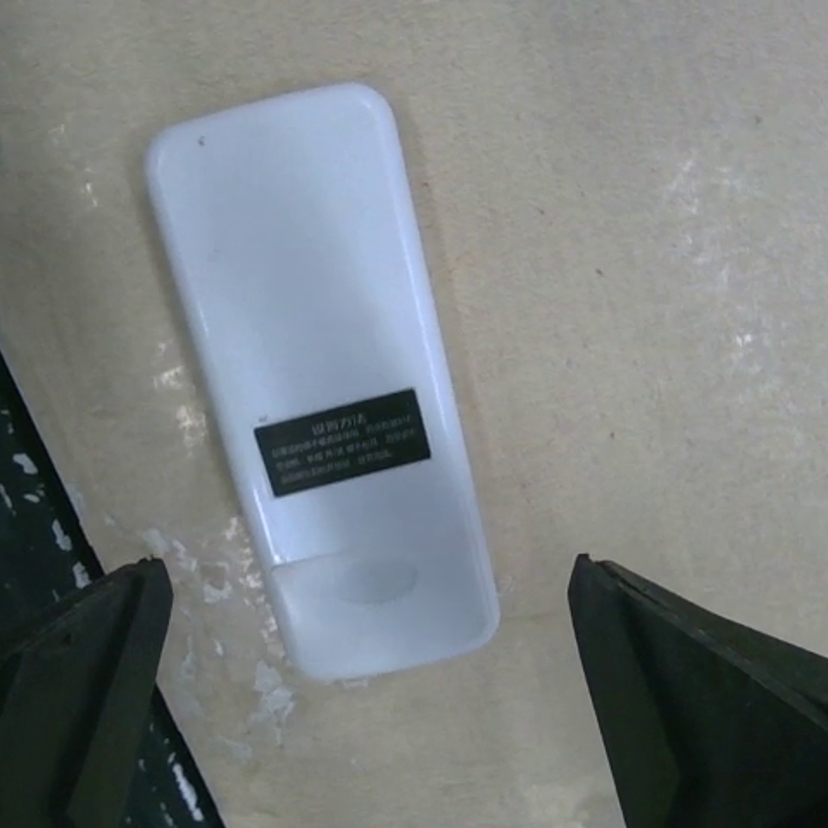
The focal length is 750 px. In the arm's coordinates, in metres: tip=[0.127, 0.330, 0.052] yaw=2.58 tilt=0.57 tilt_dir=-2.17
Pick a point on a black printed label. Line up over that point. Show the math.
Black printed label: pixel (363, 439)
Where the gripper would land: (369, 514)
Offset right in the picture: about -0.002 m
Offset up in the picture: about 0.018 m
Picture right, in the arm's axes = (cos(yaw), sin(yaw)) = (cos(2.58), sin(2.58)) = (-0.846, 0.533)
Picture up, in the arm's axes = (-sin(yaw), cos(yaw)) = (-0.533, -0.846)
Move = offset right * picture right + offset up * picture up = -0.002 * (-0.846, 0.533) + 0.018 * (-0.533, -0.846) = (-0.008, -0.016) m
New position = tip + move = (0.127, 0.330) + (-0.008, -0.016) = (0.119, 0.314) m
Distance to move = sqrt((-0.008)^2 + (-0.016)^2) = 0.018 m
Already lined up (within 0.02 m)? 0.018 < 0.02, so yes
